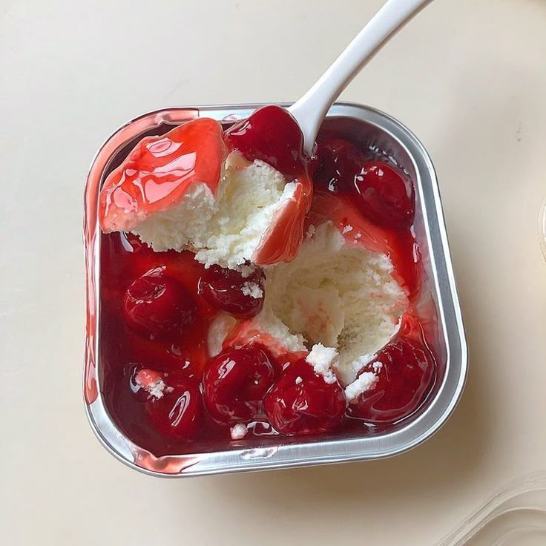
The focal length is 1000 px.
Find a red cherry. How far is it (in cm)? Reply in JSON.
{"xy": [396, 383], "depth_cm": 26.7}
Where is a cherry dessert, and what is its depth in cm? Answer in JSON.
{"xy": [210, 299], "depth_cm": 27.2}
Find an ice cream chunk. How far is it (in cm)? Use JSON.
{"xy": [201, 199], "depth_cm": 25.5}
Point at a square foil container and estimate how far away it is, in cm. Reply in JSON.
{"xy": [291, 447], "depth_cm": 26.4}
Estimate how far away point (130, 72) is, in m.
0.32
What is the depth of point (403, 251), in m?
0.28
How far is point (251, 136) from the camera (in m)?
0.27
